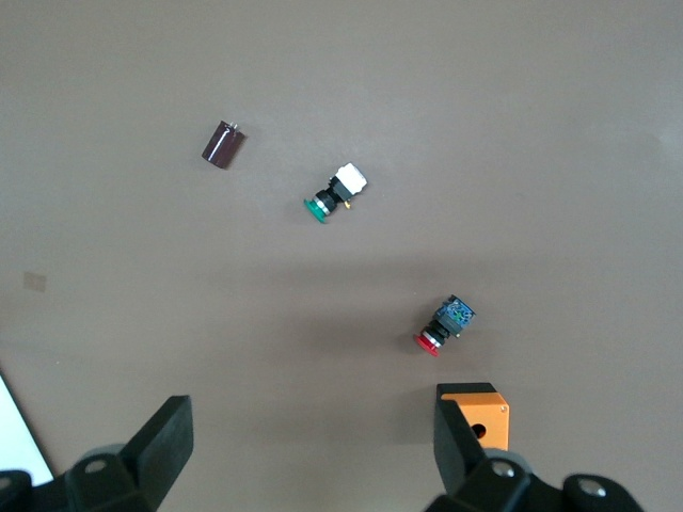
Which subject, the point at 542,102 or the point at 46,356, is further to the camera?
the point at 46,356

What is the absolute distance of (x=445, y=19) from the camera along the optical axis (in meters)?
0.50

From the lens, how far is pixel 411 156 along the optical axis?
0.52 metres

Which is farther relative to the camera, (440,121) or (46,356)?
(46,356)

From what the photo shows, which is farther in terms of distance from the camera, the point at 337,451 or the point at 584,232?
the point at 337,451

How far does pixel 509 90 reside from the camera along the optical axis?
0.51 m

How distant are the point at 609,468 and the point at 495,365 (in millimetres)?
231

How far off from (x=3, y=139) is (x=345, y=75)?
443mm

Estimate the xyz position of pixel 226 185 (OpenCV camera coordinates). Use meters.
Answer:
(-0.151, -0.093, 0.530)

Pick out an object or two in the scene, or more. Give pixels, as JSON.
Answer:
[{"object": "orange box", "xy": [475, 418]}]

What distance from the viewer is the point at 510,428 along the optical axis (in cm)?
57.6

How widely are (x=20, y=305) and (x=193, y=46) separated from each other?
0.41m

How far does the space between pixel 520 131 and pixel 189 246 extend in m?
0.45

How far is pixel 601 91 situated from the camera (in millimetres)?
512

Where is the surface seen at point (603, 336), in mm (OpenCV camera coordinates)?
(352, 107, 556)

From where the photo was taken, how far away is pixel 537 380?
566 mm

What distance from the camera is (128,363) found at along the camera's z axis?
565mm

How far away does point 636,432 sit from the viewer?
1.886 ft
